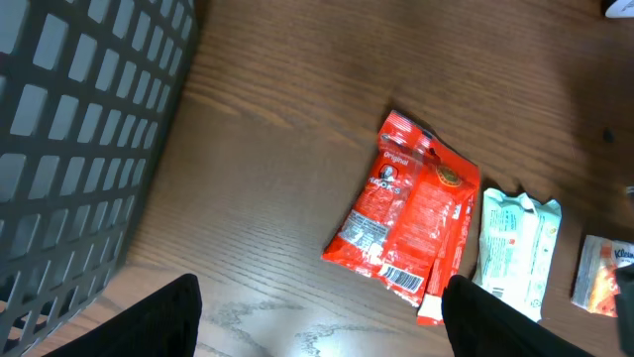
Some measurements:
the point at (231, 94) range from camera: 0.35 metres
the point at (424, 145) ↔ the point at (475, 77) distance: 0.10 metres
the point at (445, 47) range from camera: 0.34 metres
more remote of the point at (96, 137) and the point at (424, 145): The point at (424, 145)
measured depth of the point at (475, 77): 0.34 metres
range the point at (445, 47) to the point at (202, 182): 0.30 metres
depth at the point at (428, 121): 0.34 metres
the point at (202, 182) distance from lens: 0.35 metres
